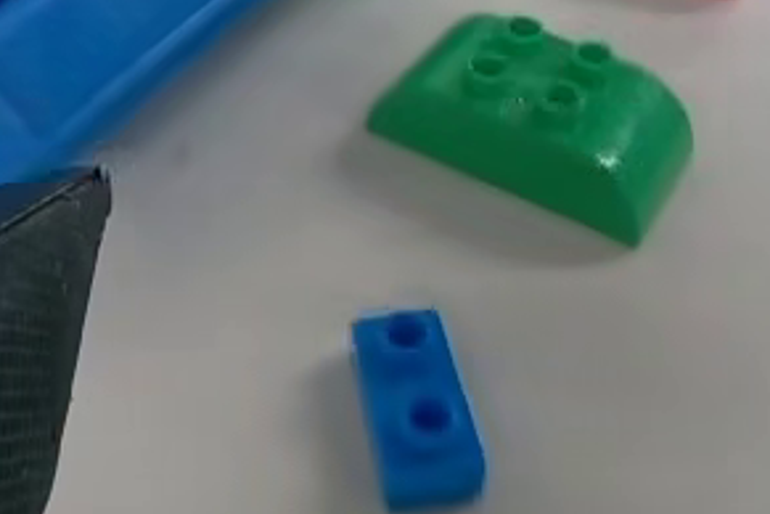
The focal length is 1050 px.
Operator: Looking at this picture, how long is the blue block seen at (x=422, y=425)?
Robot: 3.3 centimeters
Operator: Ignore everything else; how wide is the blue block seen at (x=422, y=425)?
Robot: 1.7 centimeters
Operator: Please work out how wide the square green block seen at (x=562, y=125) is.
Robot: 3.5 centimeters
